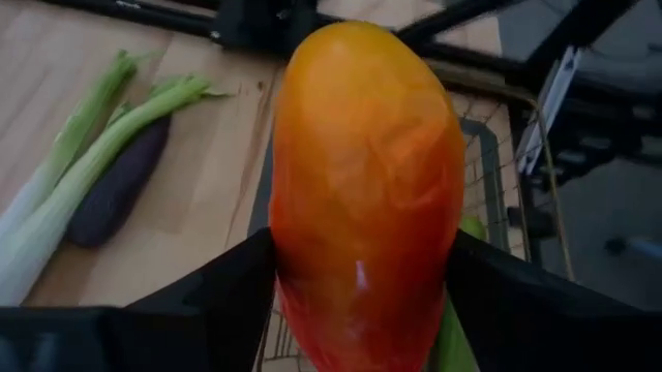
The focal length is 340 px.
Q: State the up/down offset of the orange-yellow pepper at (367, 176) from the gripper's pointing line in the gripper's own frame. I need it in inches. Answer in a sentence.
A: Jog 1.2 inches up.
